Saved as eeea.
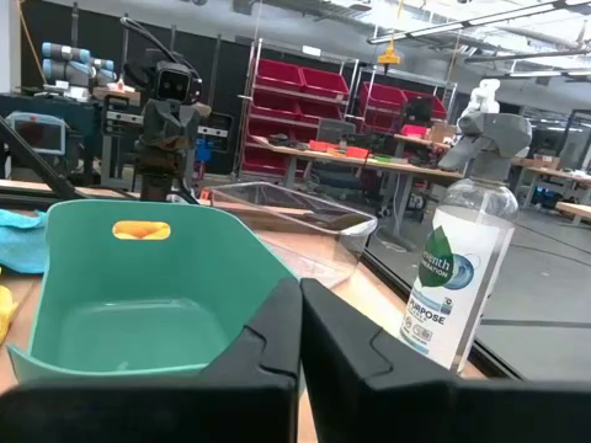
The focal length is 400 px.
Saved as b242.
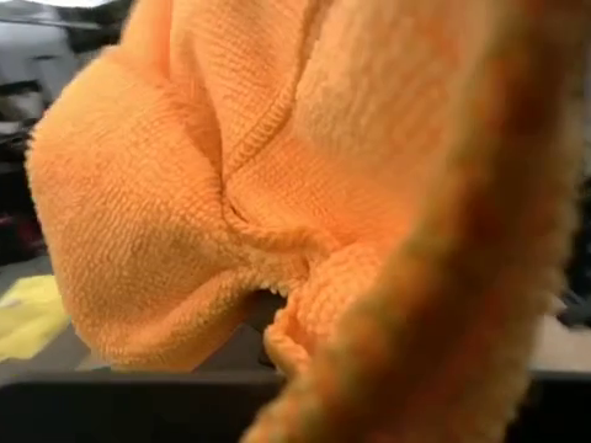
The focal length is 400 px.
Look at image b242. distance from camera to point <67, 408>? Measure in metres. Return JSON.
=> {"answer_m": 0.03}
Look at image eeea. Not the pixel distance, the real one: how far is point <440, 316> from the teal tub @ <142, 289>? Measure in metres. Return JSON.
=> {"answer_m": 0.31}
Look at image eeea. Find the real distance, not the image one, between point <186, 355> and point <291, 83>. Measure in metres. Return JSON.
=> {"answer_m": 4.11}
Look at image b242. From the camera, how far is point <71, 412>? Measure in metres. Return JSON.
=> {"answer_m": 0.03}
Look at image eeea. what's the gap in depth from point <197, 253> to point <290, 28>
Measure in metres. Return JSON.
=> {"answer_m": 4.39}
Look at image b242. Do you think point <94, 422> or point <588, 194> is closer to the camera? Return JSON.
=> {"answer": "point <94, 422>"}
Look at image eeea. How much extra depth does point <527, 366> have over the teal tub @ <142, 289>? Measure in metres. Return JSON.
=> {"answer_m": 1.66}
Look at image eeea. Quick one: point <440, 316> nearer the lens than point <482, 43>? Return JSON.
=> {"answer": true}
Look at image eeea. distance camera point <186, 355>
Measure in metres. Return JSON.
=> {"answer_m": 0.37}
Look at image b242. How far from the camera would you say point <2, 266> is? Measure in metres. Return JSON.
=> {"answer_m": 3.58}
